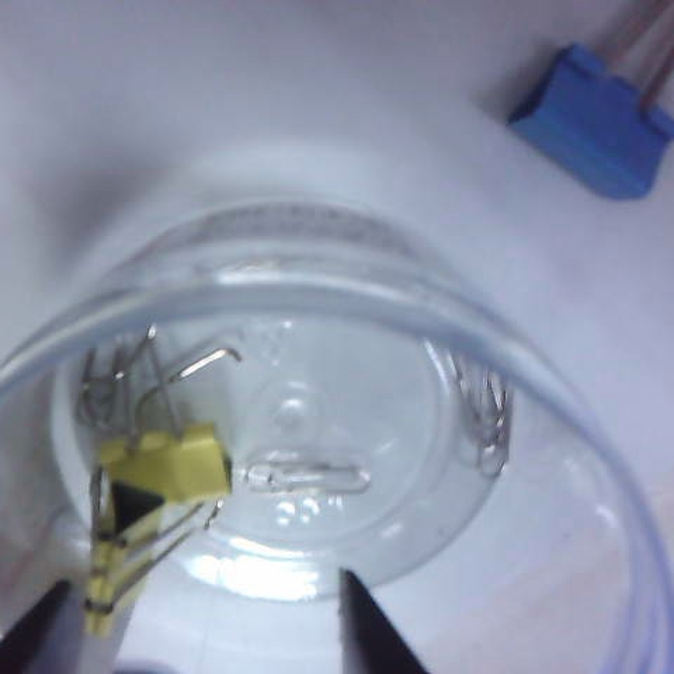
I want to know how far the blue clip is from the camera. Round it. 4 inches.
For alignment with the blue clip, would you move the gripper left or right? Right.
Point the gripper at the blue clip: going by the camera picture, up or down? Up.
